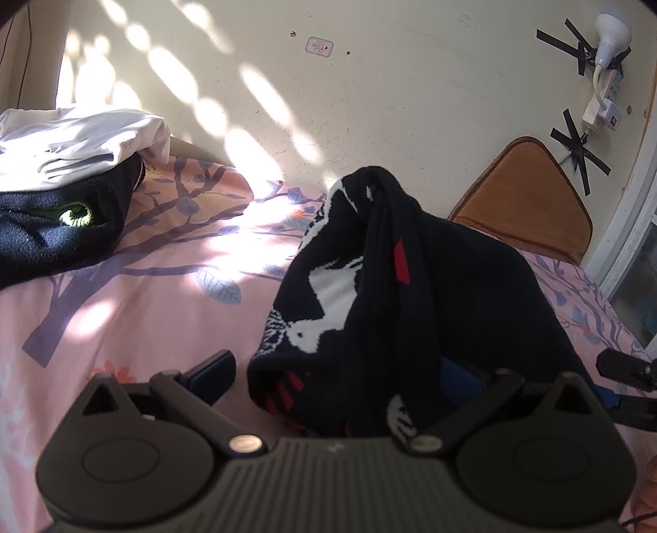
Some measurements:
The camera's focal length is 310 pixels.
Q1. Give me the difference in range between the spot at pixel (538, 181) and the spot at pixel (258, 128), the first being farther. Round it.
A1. 6cm

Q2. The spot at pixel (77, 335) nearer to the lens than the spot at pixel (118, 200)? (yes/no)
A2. Yes

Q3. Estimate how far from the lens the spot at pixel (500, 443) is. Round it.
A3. 5cm

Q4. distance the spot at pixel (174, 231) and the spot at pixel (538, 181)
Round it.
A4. 54cm

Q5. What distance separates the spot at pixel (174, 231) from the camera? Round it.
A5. 24cm

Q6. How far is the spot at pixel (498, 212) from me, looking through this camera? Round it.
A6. 45cm

